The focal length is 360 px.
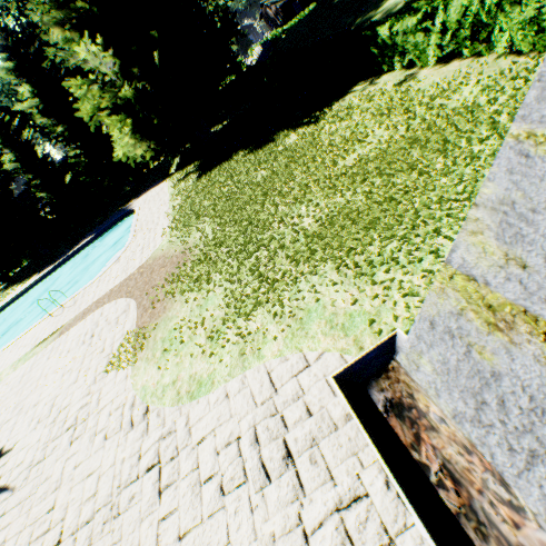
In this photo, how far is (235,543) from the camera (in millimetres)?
4552

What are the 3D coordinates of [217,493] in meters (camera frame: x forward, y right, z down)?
(5.14, -0.80, 3.03)

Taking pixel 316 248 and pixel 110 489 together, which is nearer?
pixel 110 489

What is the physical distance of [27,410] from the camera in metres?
10.2

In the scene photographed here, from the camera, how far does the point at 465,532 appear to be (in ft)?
2.91

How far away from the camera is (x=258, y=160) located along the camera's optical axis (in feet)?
50.0

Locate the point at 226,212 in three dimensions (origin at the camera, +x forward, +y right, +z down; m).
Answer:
(12.71, -1.74, -2.22)

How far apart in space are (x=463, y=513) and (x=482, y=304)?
1.63 ft

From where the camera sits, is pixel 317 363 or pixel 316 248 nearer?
pixel 317 363

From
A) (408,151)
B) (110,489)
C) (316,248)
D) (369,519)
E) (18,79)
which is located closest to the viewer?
(369,519)

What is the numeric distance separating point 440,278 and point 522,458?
386mm

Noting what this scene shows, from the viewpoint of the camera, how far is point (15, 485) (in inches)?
310

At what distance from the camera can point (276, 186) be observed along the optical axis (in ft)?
39.5

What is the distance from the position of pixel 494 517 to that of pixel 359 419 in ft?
1.11

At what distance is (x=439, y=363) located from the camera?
2.94 feet

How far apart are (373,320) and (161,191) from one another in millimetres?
19799

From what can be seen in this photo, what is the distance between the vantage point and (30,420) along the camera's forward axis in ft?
31.7

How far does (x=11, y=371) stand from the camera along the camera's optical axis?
528 inches

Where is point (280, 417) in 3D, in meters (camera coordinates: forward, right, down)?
(5.46, 0.08, 2.11)

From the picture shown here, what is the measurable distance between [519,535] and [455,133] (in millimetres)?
9055

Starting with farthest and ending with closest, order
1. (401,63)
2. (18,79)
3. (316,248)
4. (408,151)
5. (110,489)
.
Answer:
(18,79)
(401,63)
(408,151)
(316,248)
(110,489)

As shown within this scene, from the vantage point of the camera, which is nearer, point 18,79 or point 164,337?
point 164,337

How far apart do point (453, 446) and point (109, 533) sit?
656 centimetres
